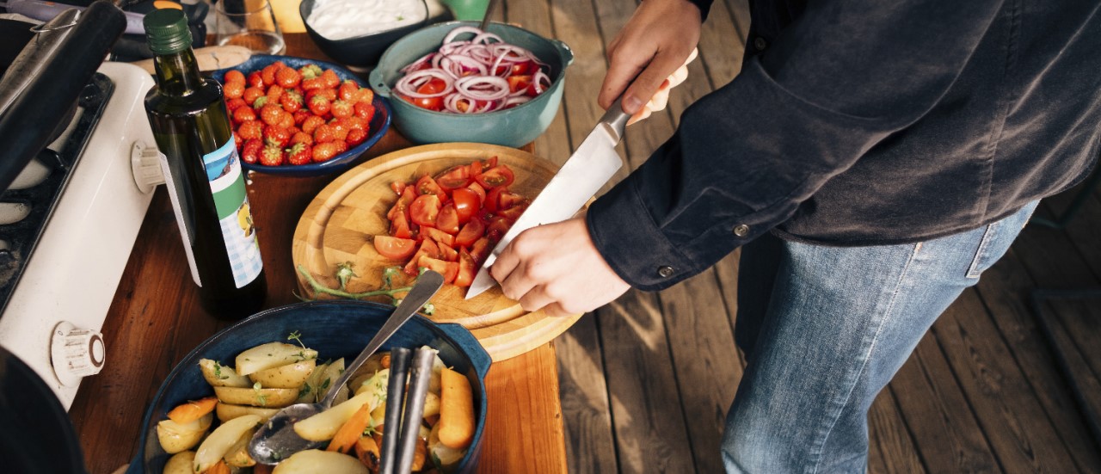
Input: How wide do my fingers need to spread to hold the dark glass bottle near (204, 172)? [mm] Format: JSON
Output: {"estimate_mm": 60}
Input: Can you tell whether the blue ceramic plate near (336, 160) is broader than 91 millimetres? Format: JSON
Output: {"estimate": true}
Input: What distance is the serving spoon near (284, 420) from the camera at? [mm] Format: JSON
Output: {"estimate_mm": 754}
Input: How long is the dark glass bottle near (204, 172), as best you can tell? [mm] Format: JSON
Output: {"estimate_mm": 251}
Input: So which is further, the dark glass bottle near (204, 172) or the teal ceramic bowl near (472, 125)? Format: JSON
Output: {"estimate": "teal ceramic bowl"}
